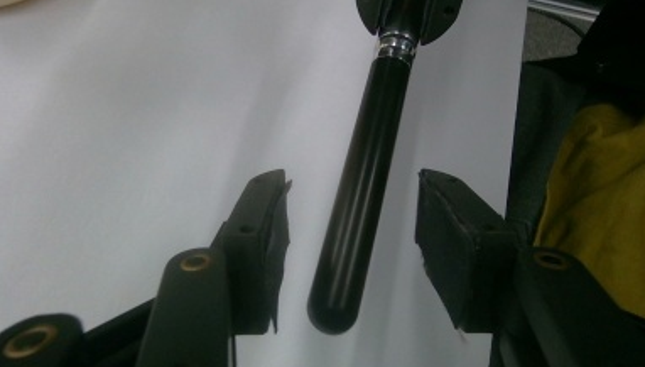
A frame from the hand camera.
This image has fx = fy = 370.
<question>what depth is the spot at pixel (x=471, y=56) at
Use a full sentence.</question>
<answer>The z-distance from the camera to the spot at pixel (x=471, y=56) is 8.5 in.</answer>
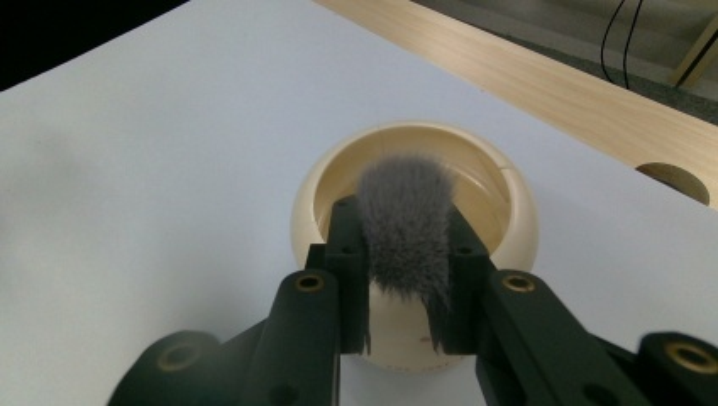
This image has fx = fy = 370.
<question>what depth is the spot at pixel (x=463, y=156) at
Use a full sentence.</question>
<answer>The z-distance from the camera to the spot at pixel (x=463, y=156) is 6.7 in.</answer>
